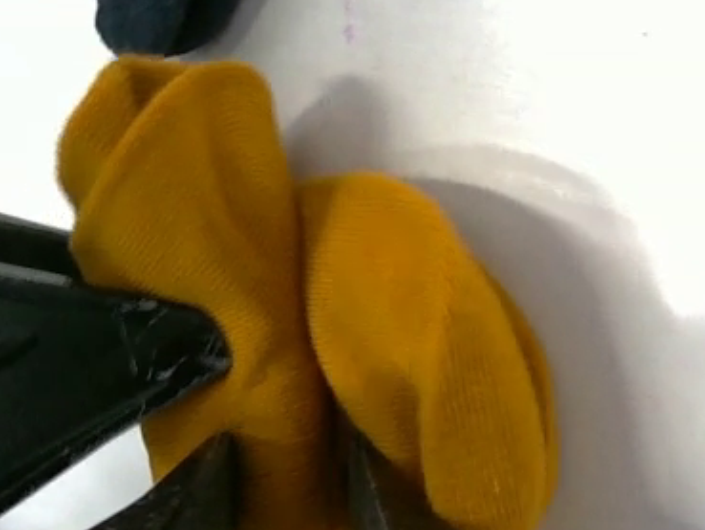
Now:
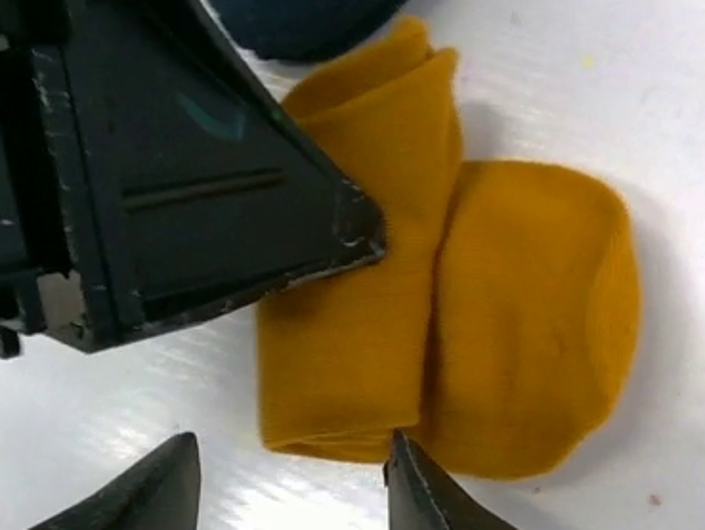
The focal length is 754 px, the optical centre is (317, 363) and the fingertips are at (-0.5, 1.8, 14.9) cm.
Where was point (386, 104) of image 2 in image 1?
[130, 172]
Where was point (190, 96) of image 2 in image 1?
out of view
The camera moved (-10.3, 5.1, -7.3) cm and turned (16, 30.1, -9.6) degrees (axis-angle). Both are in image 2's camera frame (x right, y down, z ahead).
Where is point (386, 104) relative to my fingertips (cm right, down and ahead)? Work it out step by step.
Same point in image 1: (130, 172)
Lens distortion: small
Without the rotation = (130, 172) rotated by (-16, -30.1, 9.6) degrees = (-356, 289)
Disparity in x = -356 - 386 = -742 px
Pixels from centre = -356 - 317 = -673 px
Depth = (focal length × move right - pixels from centre × move ahead) / disparity = (754 × (-10.3) - (-673) × (-7.3)) / (-742) = (-7766.2 - 4912.9) / (-742) = -12679.1 / (-742) = 17.1 cm
Right of the camera = (x - centre x) × depth / focal length = (386 - 317) × 17.1 / 754 = 1.6 cm
Down from the camera = (y - centre y) × depth / focal length = (104 - 363) × 17.1 / 754 = -5.9 cm
Offset = (right, down, depth) - fingertips = (1.6, -5.9, 17.1) - (-0.5, 1.8, 14.9) = (2.1, -7.7, 2.2) cm
Between the fingers? no
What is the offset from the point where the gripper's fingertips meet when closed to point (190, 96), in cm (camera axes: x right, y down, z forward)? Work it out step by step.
Same point in image 1: out of view, so can't triangulate
Estimated depth ≈ 14.5 cm
Right of the camera = (x - centre x) × depth / focal length = (190 - 317) × 14.5 / 754 = -2.4 cm
Down from the camera = (y - centre y) × depth / focal length = (96 - 363) × 14.5 / 754 = -5.1 cm
Offset = (right, down, depth) - fingertips = (-2.4, -5.1, 14.5) - (-0.5, 1.8, 14.9) = (-1.9, -6.9, -0.4) cm
Between the fingers? no
